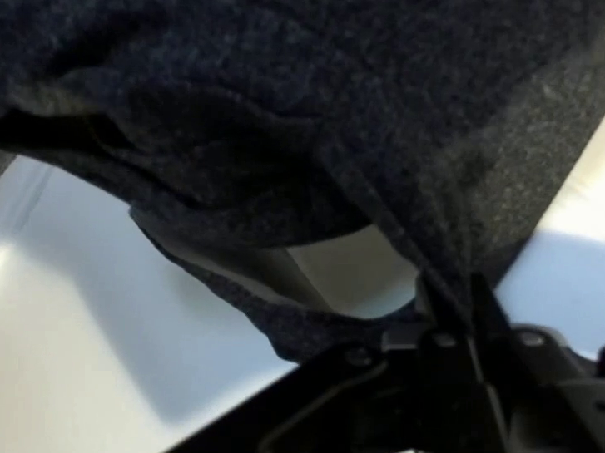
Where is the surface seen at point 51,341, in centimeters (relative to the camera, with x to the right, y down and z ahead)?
(-14.9, 6.9, 37.1)

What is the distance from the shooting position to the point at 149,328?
0.323 metres

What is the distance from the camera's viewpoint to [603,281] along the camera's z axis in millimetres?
202

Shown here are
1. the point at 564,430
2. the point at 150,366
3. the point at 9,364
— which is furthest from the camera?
the point at 9,364

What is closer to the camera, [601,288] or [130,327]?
[601,288]

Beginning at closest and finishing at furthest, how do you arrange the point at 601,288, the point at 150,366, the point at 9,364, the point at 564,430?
the point at 564,430 < the point at 601,288 < the point at 150,366 < the point at 9,364

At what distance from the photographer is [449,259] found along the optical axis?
13.6 centimetres

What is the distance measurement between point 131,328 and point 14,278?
0.119 meters

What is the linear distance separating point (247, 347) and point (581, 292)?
0.146 metres

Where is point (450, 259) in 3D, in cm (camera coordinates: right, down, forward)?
(3.4, 0.8, 13.7)

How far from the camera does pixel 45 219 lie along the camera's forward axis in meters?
0.393

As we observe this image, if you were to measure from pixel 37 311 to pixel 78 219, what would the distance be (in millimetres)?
64

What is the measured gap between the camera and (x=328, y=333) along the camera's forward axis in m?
0.169

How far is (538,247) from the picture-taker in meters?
0.217

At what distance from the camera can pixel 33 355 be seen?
14.94 inches

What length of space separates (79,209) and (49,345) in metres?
0.083

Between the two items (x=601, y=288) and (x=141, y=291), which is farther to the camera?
(x=141, y=291)

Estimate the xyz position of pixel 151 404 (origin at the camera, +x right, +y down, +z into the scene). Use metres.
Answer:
(-0.076, 0.090, 0.312)

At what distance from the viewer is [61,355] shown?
36.4 cm

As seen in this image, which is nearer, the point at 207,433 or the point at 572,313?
the point at 207,433

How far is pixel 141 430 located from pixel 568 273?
22.2cm

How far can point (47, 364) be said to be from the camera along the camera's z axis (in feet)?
1.214

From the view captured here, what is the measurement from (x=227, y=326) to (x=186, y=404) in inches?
1.76
